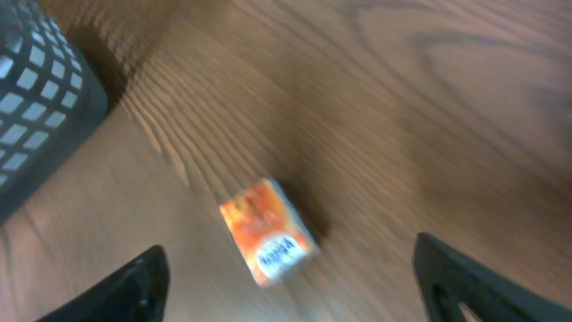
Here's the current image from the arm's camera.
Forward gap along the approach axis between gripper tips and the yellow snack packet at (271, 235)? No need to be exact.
Roughly 0.11 meters.
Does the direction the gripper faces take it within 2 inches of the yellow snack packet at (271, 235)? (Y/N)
N
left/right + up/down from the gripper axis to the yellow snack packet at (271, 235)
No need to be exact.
Left by 0.01 meters and down by 0.08 meters.
